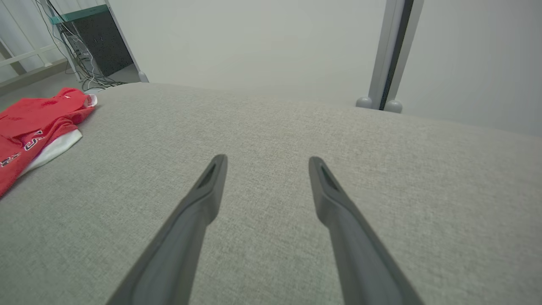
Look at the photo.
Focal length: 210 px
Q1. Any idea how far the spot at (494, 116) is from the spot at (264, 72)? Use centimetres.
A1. 56.9 centimeters

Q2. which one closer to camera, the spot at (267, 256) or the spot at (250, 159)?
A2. the spot at (267, 256)

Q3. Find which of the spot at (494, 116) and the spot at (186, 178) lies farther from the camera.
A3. the spot at (494, 116)

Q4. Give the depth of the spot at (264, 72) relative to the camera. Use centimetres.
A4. 63.6 centimeters

